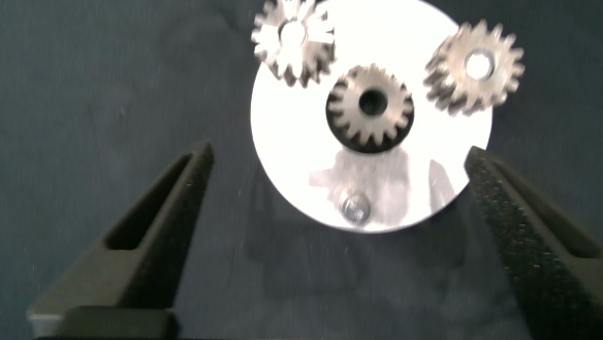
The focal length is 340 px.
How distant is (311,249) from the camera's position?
0.662ft

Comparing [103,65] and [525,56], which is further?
[103,65]

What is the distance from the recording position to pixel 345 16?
0.191 m

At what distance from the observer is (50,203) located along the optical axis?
0.705 ft

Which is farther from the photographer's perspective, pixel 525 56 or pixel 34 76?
pixel 34 76

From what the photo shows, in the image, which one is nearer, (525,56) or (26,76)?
(525,56)

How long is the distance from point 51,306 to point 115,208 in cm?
16.0

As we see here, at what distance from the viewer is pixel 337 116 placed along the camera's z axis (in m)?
0.186

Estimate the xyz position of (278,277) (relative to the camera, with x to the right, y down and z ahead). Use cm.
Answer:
(-1.4, 6.5, 20.3)

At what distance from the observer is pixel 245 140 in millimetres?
204

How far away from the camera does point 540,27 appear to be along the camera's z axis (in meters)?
0.190

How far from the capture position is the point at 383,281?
0.199 metres

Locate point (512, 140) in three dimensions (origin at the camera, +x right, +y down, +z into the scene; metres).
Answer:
(0.125, -0.018, 0.192)

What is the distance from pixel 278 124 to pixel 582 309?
0.155m

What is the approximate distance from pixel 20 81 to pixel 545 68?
324 mm

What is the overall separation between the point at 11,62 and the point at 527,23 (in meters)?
0.319

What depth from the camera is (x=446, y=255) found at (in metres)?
0.196

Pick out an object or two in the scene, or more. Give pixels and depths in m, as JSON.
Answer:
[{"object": "white carrier disc", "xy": [291, 154], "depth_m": 0.194}]
